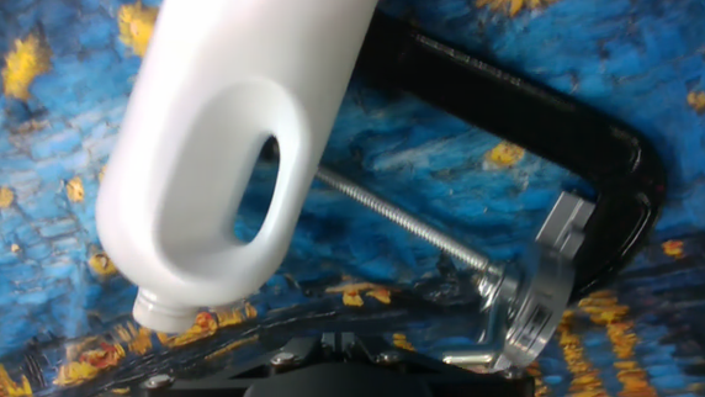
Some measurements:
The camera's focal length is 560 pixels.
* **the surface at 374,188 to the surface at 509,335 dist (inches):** 5.7
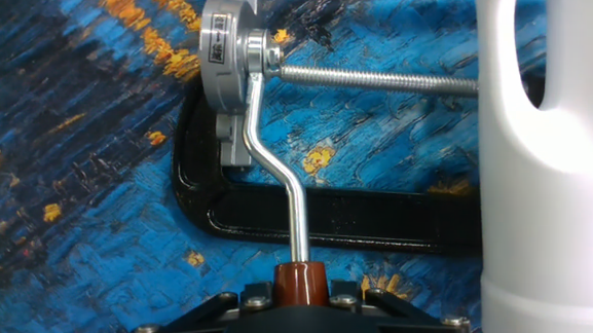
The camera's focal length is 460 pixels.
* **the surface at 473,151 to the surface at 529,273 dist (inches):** 4.4
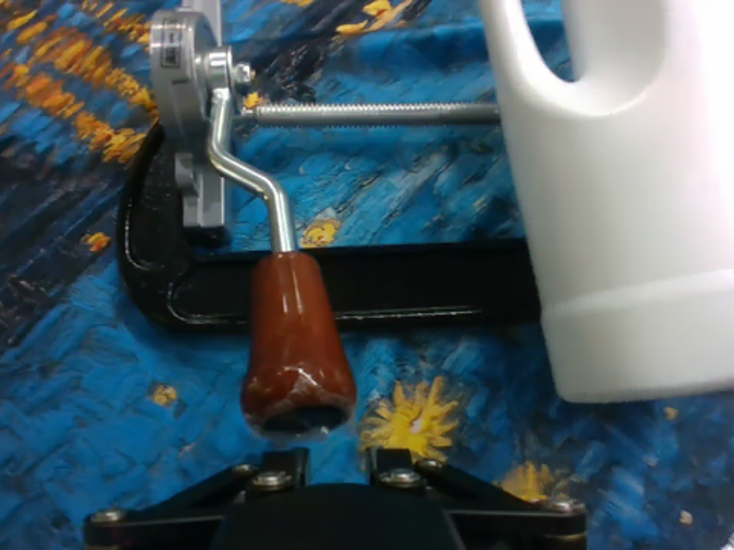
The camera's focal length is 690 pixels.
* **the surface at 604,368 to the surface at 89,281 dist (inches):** 11.0
